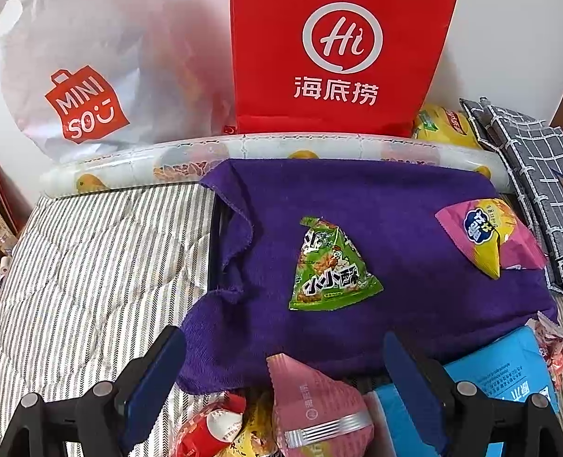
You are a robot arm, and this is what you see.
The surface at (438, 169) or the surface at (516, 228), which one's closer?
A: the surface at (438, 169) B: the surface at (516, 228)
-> B: the surface at (516, 228)
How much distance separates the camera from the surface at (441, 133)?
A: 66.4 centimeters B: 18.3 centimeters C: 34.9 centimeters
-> C: 34.9 centimeters
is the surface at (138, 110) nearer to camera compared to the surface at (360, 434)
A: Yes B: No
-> B: No
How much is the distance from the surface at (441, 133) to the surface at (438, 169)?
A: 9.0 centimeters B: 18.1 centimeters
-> A: 9.0 centimeters
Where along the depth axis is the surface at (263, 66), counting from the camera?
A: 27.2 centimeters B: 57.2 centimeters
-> A: 27.2 centimeters
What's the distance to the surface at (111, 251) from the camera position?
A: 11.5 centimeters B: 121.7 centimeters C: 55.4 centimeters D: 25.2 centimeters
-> D: 25.2 centimeters
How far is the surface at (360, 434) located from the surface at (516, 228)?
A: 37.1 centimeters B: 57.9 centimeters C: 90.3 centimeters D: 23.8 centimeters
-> D: 23.8 centimeters
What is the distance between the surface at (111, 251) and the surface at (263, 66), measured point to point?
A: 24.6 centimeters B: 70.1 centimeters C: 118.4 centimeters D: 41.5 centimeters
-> A: 24.6 centimeters
